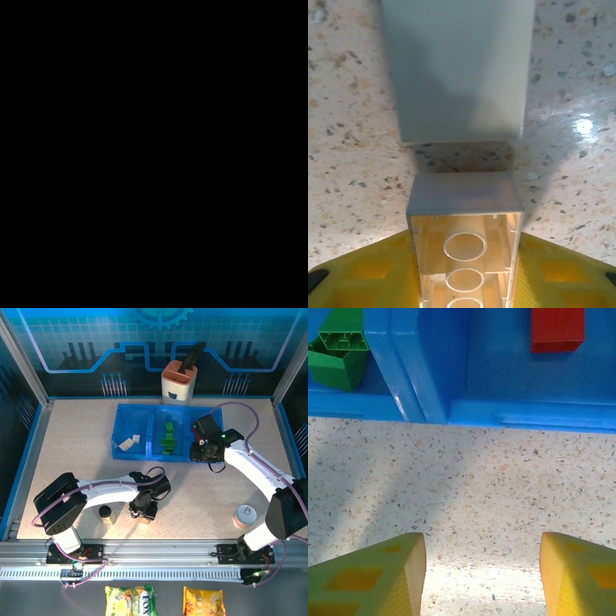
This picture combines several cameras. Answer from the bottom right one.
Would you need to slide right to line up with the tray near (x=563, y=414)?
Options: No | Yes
Yes
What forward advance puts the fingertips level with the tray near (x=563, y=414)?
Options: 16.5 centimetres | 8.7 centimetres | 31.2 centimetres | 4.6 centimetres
8.7 centimetres
